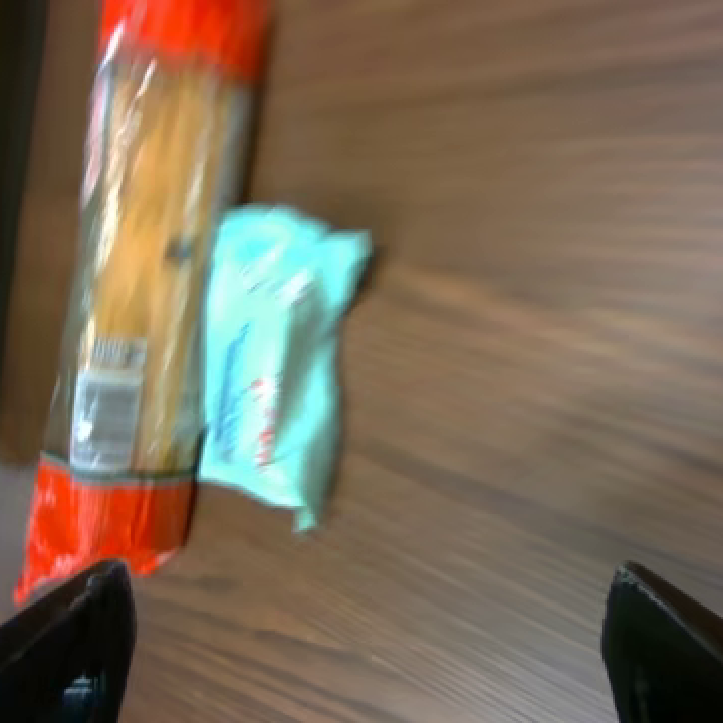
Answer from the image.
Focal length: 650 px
1. If the barcode were knocked straight sideways toward the closer of the photo's left and right edges, which edge would it head for, right or left?
left
2. If this photo were flipped horizontally, which side of the green packet at (x=288, y=264) would the barcode appear on, right or left?
right
3. If detections are sorted by top-left-origin y in descending order, which comes first, the barcode or the green packet at (x=288, y=264)?
the barcode
